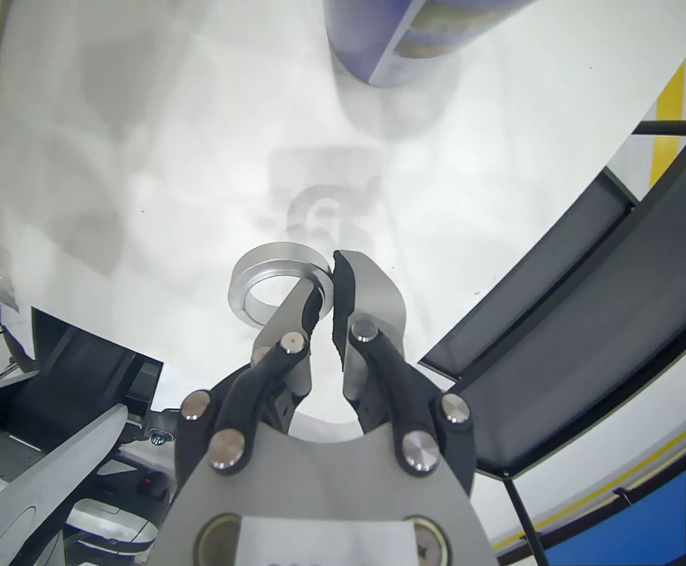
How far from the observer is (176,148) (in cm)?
15.3

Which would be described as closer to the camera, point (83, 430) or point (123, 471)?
point (83, 430)

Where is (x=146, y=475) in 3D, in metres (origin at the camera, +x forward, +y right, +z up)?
(1.398, -1.082, -1.158)

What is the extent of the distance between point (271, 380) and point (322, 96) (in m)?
0.143

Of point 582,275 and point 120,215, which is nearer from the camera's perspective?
point 120,215

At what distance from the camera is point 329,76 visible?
0.432 feet

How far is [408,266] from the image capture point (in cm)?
18.3

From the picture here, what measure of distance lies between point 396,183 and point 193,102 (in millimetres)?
126

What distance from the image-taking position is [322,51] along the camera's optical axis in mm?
126

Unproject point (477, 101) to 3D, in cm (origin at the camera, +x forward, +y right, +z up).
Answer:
(13.3, 7.9, 9.6)

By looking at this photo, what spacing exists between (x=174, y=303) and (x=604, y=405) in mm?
886

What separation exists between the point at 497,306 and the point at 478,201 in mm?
783

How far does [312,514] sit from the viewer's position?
0.158ft

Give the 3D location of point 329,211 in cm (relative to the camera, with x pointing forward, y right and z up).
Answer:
(16.7, -0.3, 4.1)

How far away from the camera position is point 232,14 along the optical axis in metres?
0.120

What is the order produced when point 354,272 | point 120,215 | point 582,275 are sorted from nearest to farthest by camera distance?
point 354,272, point 120,215, point 582,275

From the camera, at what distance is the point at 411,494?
2.01 inches

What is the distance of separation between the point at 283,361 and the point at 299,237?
0.353 feet

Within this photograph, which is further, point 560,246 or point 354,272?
point 560,246

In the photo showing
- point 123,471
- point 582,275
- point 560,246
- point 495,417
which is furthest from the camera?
point 123,471

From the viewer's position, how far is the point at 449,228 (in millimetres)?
168

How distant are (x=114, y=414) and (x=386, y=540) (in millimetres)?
721

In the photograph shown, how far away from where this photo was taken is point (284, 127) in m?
0.145
